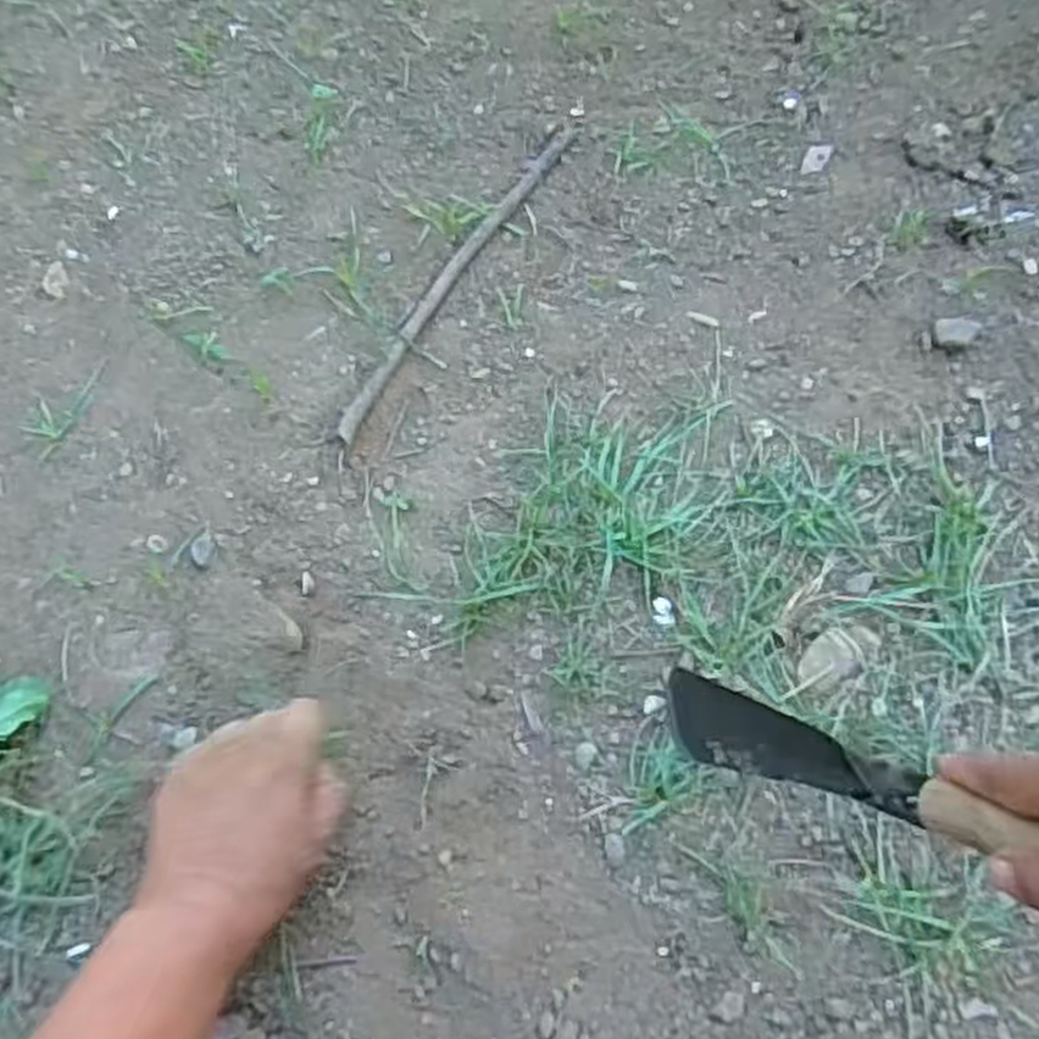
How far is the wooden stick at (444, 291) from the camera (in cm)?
67.9
